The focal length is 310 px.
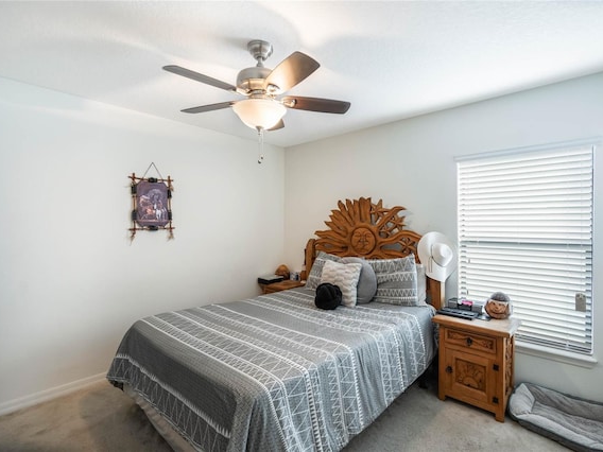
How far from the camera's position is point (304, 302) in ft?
9.19

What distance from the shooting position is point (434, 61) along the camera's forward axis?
1.99m

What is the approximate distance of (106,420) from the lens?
7.29 feet

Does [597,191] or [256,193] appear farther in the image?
[256,193]

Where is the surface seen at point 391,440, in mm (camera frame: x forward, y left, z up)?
(1951, -577, -1379)

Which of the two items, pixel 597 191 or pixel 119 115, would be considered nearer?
pixel 597 191

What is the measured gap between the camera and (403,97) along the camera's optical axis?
2.58 meters

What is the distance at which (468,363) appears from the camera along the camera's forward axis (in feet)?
7.50

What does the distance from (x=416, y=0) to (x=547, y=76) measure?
4.80ft

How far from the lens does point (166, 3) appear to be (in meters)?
1.50

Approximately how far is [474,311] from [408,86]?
6.21 feet

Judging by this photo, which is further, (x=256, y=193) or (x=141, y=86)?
(x=256, y=193)

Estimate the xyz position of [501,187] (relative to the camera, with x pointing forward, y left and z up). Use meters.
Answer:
(2.58, -1.71, 0.33)

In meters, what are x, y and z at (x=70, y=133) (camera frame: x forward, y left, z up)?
(2.66, 1.96, 0.79)

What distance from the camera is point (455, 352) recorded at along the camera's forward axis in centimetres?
235

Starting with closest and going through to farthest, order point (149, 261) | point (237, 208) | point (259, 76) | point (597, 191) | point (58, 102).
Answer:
point (259, 76), point (597, 191), point (58, 102), point (149, 261), point (237, 208)

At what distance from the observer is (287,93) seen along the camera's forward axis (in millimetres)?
2527

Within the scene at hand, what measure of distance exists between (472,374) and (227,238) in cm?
281

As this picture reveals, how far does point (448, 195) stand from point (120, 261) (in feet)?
10.4

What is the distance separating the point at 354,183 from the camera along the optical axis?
361cm

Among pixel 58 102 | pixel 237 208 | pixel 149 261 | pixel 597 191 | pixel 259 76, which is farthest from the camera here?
pixel 237 208

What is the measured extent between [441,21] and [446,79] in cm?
73

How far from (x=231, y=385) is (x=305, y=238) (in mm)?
2809
